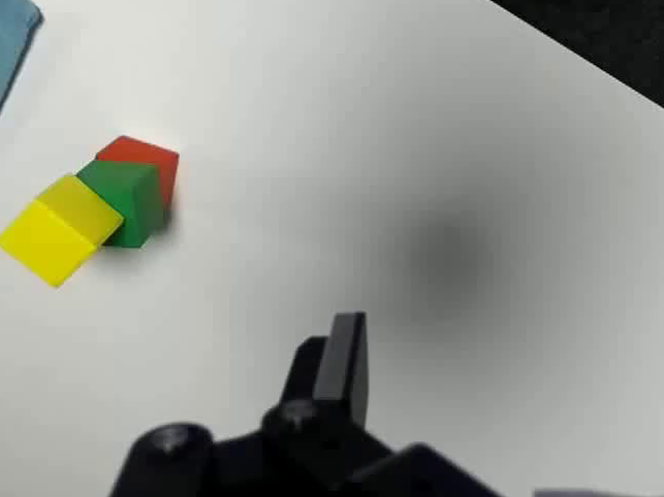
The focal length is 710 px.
### Please say whether the block near (67, 222) is too wide for gripper fingers that open to 1.8 in. Answer in JSON.
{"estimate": true}

### Move the block near (67, 222), not the camera: which way, horizontally, gets it centred in the image? Answer in JSON.
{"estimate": "right"}

